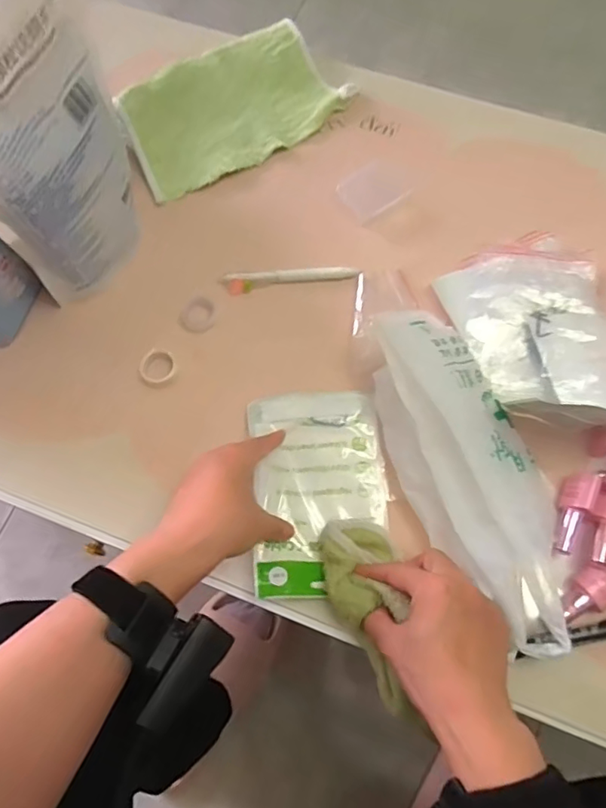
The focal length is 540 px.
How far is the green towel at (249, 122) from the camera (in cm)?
60.0
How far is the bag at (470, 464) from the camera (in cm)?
43.9
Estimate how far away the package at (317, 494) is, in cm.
45.9
